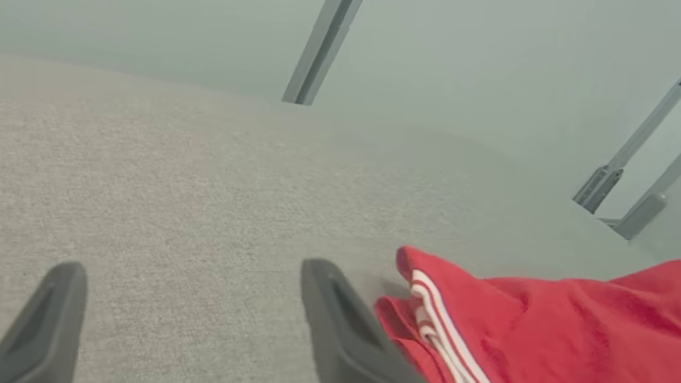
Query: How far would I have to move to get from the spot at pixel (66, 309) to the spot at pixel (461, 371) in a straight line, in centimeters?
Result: Around 20.8 centimeters, point to point.
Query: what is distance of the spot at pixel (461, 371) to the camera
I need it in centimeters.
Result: 25.8 centimeters, roughly.
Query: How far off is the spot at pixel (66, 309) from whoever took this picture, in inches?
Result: About 3.2 inches from the camera.
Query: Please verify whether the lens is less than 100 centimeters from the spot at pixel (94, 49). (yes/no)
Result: Yes
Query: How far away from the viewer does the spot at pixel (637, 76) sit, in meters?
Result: 1.333 meters or so.
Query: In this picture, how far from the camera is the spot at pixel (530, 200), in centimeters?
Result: 59.7 centimeters or so.
